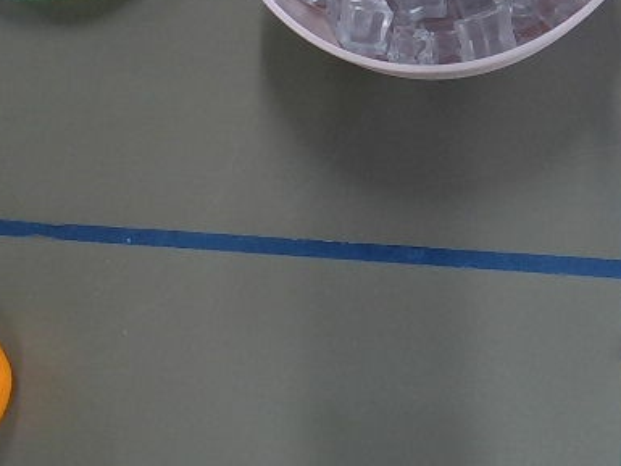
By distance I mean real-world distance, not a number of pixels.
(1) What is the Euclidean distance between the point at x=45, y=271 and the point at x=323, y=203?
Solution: Around 171 millimeters.
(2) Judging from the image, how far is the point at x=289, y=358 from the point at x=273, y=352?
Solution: The distance is about 10 millimeters.
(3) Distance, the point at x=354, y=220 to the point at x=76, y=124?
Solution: Somewhere around 179 millimeters.
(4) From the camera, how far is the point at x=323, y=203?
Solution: Looks like 422 millimeters.
